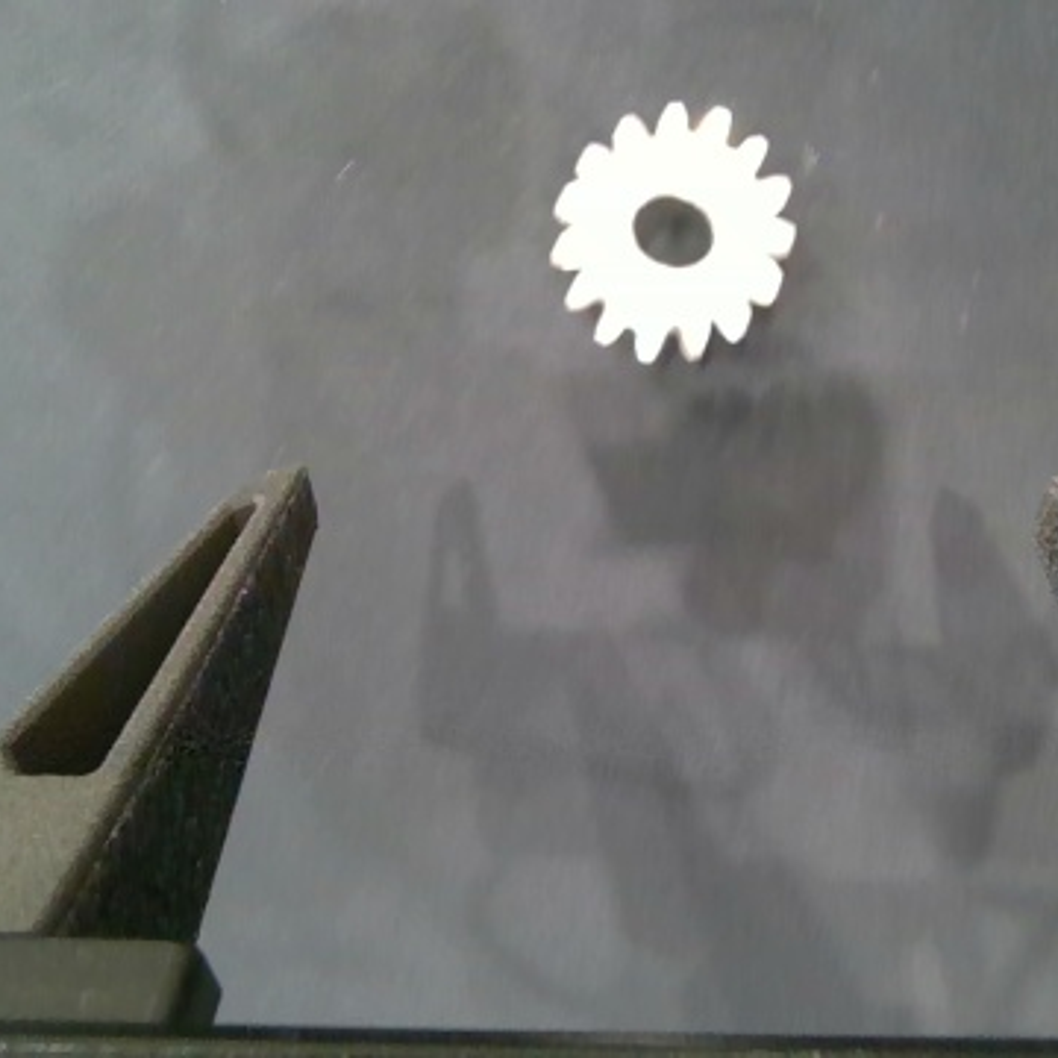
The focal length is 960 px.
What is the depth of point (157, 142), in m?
0.195
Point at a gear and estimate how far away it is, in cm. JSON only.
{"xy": [671, 189], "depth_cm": 16.8}
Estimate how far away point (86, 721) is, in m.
0.085
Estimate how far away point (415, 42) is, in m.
0.189
